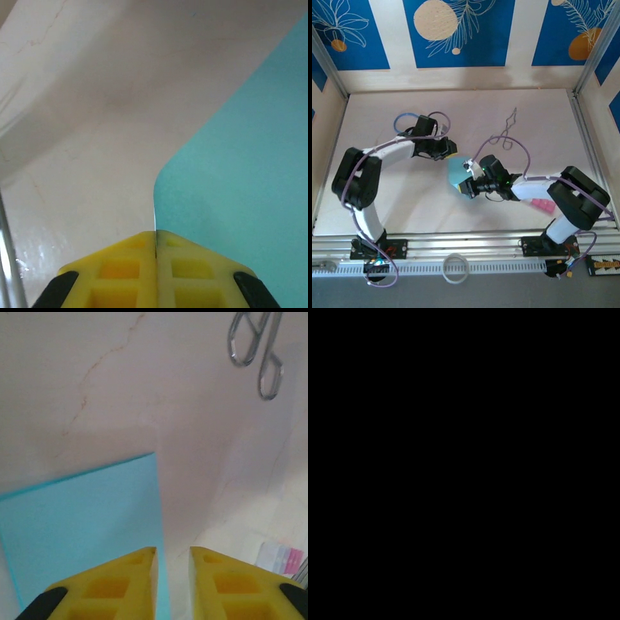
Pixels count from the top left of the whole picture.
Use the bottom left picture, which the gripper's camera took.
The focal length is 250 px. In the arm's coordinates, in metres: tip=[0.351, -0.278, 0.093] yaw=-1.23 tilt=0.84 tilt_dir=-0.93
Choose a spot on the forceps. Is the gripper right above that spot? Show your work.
Forceps: pixel (256, 342)
Where the gripper would land: (79, 509)
Offset right in the picture ≈ 0.185 m
Offset up in the picture ≈ 0.115 m
Picture right, in the arm's axes = (cos(yaw), sin(yaw)) = (cos(-1.23), sin(-1.23)) = (0.334, -0.942)
Picture up, in the arm's axes = (-sin(yaw), cos(yaw)) = (0.942, 0.334)
Move = offset right * picture right + offset up * picture up = 0.185 * (0.334, -0.942) + 0.115 * (0.942, 0.334) = (0.170, -0.136) m
Goal = tip + move = (0.351, -0.278) + (0.170, -0.136) = (0.521, -0.414) m
Length of the move = sqrt(0.170^2 + (-0.136)^2) = 0.218 m
Lined up (within 0.02 m)? 0.218 >= 0.02, so no
